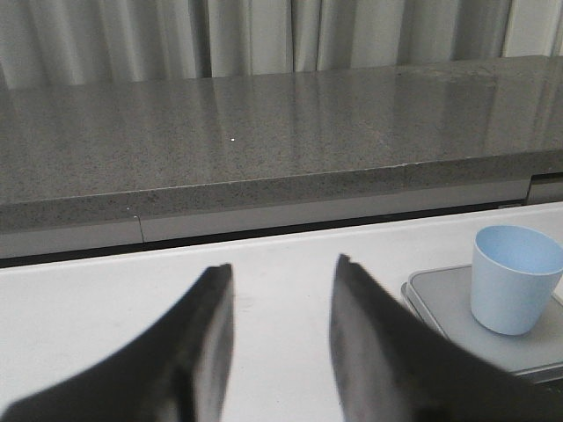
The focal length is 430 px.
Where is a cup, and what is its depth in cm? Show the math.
Pixel: (513, 299)
Opposite edges: (512, 334), (520, 226)
Span in the image = √((520 − 512)² + (334 − 226)²) = 108 px
Real span ≈ 10.0 cm
Depth = focal length × real span / span in the image = 430 × 10.0 / 108 = 39.8 cm
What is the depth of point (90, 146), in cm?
70.3
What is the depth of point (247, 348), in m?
0.45
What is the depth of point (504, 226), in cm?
41.7
